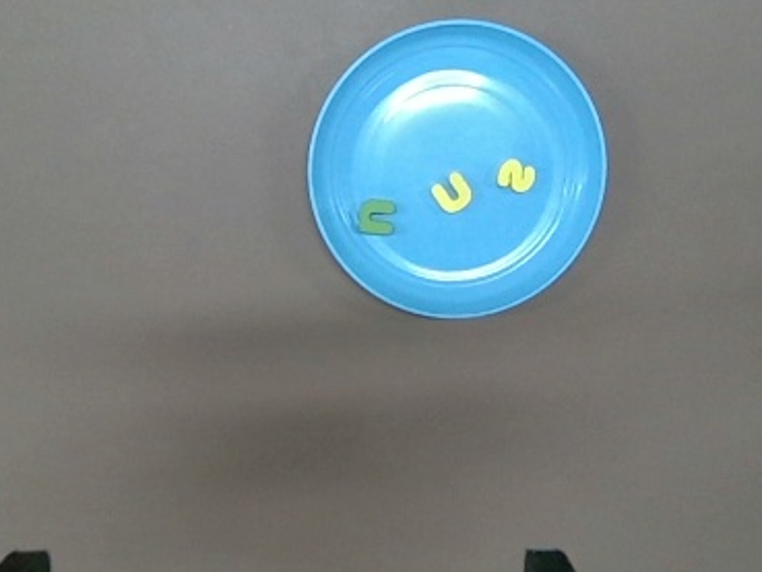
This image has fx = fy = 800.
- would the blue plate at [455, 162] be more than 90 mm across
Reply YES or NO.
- YES.
